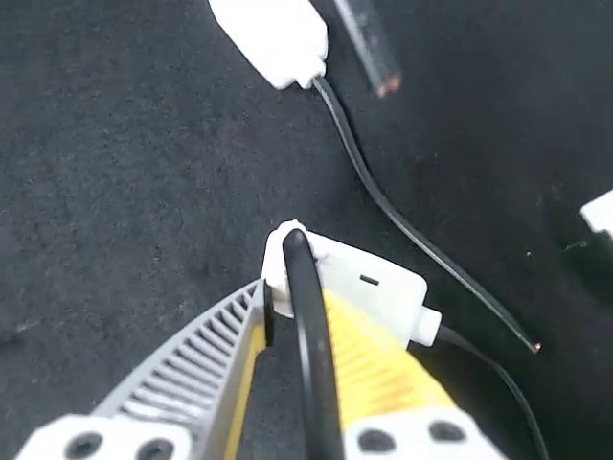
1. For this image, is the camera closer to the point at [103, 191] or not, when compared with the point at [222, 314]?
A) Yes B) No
B)
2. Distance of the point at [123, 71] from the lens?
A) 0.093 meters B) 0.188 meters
B)
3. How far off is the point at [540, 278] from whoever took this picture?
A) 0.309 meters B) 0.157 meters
B)
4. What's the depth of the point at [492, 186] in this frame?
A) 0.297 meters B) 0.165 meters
B)
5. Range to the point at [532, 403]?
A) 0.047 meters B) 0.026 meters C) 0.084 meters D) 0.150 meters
D)
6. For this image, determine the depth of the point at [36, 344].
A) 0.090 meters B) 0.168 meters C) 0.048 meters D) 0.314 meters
B)
